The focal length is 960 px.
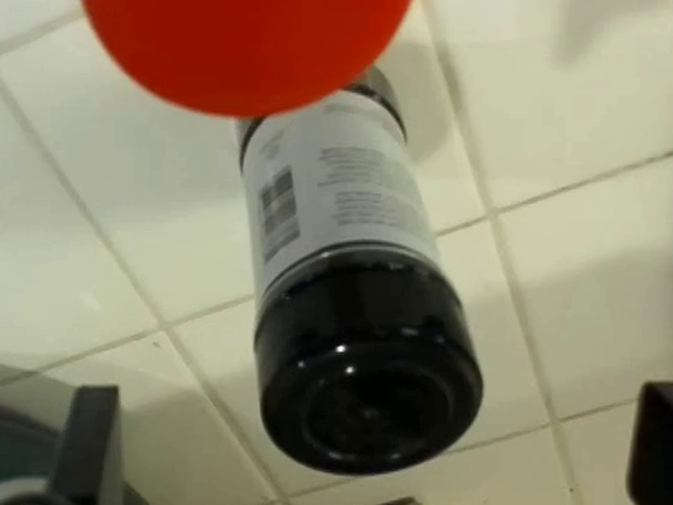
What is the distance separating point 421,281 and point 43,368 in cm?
17.6

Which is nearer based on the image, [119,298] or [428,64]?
[428,64]

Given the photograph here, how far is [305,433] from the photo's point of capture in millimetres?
188

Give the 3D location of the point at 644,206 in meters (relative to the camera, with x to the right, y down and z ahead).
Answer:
(0.091, -0.013, 0.305)

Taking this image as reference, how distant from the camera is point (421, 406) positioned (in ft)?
0.611

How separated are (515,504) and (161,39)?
0.323 meters

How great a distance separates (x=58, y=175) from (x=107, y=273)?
0.128 ft

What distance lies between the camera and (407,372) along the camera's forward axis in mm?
180

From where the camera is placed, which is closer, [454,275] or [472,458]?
[454,275]

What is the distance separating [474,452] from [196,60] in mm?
280

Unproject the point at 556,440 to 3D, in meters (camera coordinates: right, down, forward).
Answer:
(0.082, 0.072, 0.376)

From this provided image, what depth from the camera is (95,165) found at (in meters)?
0.268

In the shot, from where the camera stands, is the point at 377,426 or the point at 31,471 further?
the point at 31,471

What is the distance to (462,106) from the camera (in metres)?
0.272

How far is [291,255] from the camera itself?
0.200 meters

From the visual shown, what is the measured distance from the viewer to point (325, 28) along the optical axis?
0.122 meters

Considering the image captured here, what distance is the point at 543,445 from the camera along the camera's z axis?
1.239 ft

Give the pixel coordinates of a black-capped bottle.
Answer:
(339, 182)
